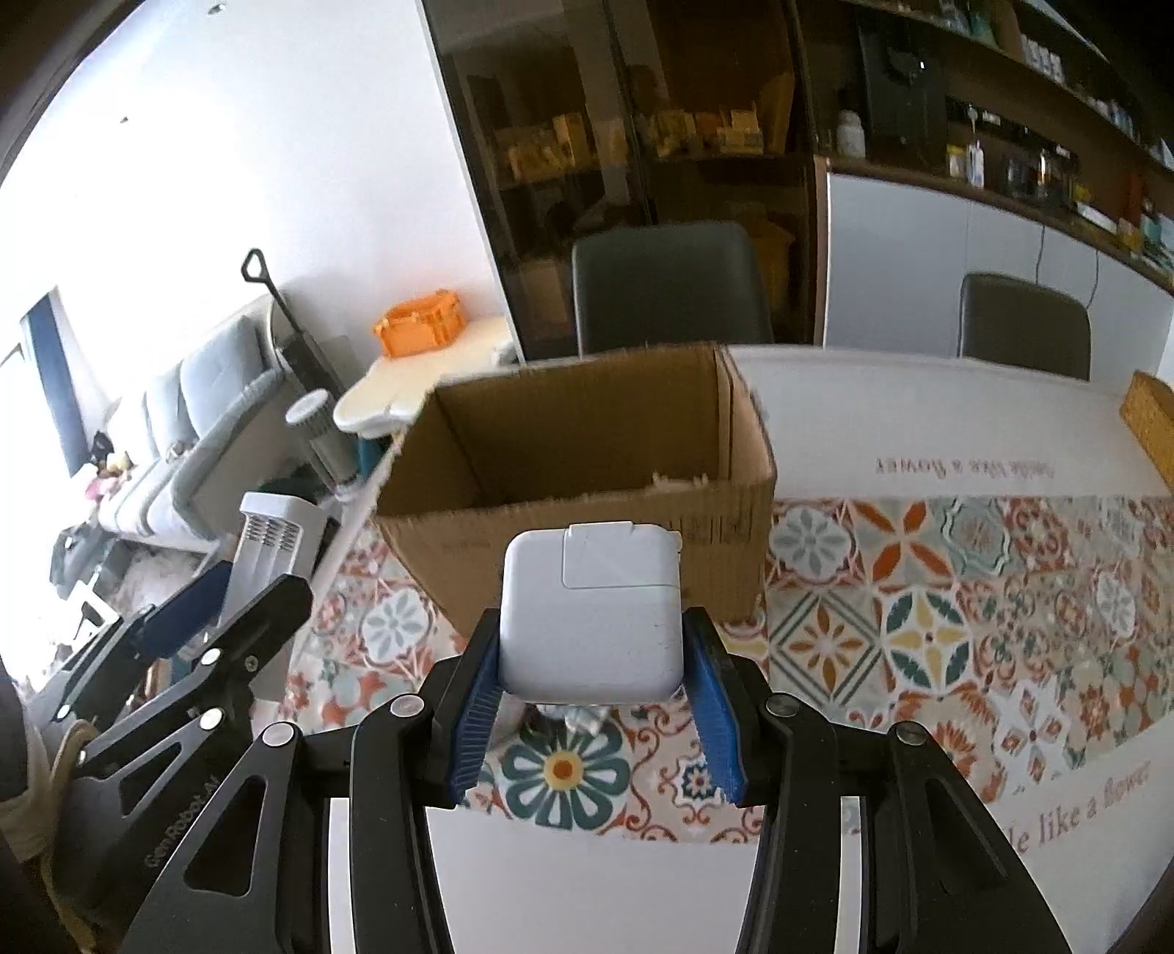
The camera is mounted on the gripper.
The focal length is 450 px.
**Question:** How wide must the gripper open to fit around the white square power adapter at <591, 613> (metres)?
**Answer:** 0.041m

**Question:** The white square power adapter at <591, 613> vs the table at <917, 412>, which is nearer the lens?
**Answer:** the white square power adapter

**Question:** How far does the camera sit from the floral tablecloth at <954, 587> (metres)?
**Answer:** 0.291m

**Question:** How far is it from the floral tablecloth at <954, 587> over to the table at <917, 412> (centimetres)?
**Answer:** 25.8cm

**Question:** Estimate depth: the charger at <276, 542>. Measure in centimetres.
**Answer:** 13.1cm

